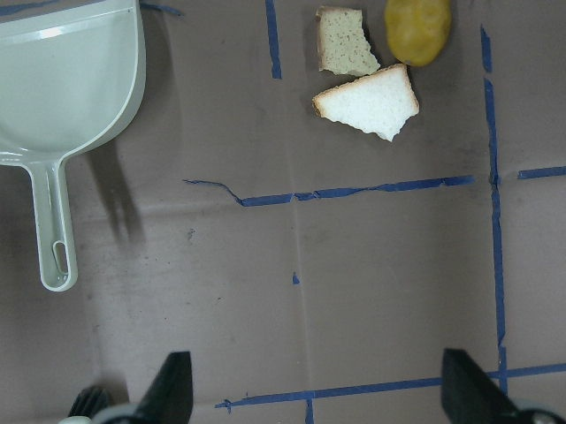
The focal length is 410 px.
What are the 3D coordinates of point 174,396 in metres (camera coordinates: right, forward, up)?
(-0.033, 0.123, -0.055)

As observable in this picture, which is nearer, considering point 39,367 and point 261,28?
point 261,28

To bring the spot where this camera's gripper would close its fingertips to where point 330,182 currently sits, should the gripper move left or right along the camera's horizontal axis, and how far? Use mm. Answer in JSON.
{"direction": "right", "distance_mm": 40}

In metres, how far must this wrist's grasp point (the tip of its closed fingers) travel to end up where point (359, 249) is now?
0.329

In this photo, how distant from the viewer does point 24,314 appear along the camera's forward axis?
1.584 feet

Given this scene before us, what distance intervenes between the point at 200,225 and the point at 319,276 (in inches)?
5.96

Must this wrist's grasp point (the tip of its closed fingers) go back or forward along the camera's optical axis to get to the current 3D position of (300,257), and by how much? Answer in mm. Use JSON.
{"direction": "forward", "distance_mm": 320}

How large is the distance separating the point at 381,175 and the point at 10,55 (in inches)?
17.13

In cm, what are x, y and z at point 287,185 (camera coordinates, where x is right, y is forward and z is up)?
(0.3, 47.2, 3.0)

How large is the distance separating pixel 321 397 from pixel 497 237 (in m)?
0.283

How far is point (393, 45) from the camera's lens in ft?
1.399

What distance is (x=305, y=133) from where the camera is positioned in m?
0.467

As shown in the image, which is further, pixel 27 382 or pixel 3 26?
pixel 27 382

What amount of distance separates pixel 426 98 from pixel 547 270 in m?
0.250

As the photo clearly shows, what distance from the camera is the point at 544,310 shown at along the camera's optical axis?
49.0 cm

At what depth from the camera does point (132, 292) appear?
1.580ft

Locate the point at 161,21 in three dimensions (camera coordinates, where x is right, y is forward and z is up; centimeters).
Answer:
(-13.6, 45.3, 21.0)

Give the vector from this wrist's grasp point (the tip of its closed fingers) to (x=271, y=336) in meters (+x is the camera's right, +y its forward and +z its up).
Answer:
(-0.027, 0.329, -0.091)

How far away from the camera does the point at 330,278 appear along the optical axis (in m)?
0.483

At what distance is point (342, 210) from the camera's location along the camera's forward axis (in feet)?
1.561

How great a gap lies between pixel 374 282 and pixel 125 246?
29.4cm

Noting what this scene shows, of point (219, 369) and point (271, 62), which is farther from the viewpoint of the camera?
point (219, 369)

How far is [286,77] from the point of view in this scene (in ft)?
1.511

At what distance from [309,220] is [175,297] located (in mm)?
181

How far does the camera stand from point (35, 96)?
0.456 meters
